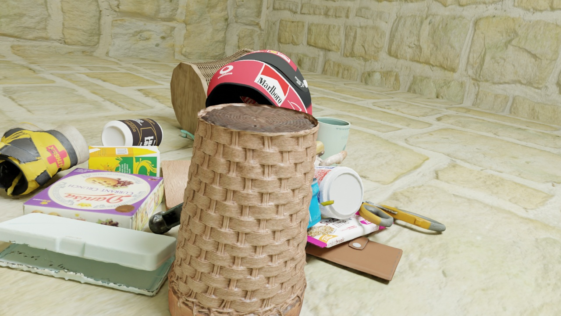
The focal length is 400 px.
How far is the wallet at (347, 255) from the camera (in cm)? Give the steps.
Opposite edges: (308, 244), (394, 273)
Physical span ≈ 12.8 cm
Span in pixels = √((394 − 308)² + (273 − 244)²) = 91 px
Distance = focal length × physical span / span in pixels = 400 × 12.8 / 91 = 56.3 cm
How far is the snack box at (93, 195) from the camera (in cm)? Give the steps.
Opposite edges: (31, 197), (152, 214)
Physical span ≈ 17.9 cm
Span in pixels = √((152 − 31)² + (214 − 197)²) = 122 px
Distance = focal length × physical span / span in pixels = 400 × 17.9 / 122 = 58.7 cm
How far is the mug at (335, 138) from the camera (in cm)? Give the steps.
Opposite edges: (331, 117), (331, 165)
Physical span ≈ 11.3 cm
Span in pixels = 165 − 117 = 48 px
Distance = focal length × physical span / span in pixels = 400 × 11.3 / 48 = 94.2 cm
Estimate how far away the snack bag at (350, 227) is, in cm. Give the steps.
Opposite edges: (307, 241), (385, 227)
Physical span ≈ 12.0 cm
Span in pixels = √((385 − 307)² + (241 − 227)²) = 79 px
Distance = focal length × physical span / span in pixels = 400 × 12.0 / 79 = 60.8 cm
